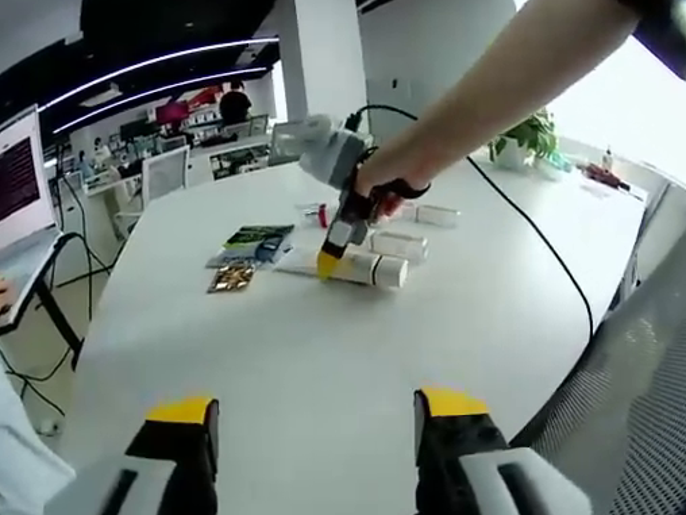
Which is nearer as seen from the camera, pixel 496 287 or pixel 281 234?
pixel 496 287

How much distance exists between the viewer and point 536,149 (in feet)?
2.817

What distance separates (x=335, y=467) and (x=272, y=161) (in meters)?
2.396

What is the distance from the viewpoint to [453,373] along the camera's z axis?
238 millimetres

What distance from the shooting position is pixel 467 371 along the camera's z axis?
0.238 meters

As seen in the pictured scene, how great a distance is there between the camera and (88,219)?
5.632ft

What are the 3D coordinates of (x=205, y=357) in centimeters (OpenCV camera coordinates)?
(-14.6, 10.8, 26.8)

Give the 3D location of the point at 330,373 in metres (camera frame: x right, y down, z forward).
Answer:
(-0.011, 0.108, 0.251)

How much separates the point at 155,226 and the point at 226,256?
37.8cm

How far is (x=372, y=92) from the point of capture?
11.653 feet

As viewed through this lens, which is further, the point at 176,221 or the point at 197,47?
the point at 197,47

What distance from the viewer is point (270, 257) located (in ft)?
1.454

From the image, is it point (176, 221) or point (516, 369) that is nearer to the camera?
point (516, 369)

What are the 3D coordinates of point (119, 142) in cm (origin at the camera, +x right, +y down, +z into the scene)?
(-405.2, -217.7, 372.3)

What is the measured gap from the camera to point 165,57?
131.64 inches

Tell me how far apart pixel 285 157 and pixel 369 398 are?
2.254 m

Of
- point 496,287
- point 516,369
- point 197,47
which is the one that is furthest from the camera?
point 197,47

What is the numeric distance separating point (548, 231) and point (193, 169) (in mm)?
2375

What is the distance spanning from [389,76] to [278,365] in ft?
12.787

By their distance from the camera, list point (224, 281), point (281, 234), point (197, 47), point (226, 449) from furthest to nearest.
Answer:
point (197, 47) > point (281, 234) > point (224, 281) > point (226, 449)

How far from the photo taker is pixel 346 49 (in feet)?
8.191

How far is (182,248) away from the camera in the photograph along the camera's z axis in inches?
20.28

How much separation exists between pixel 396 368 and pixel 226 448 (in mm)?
169
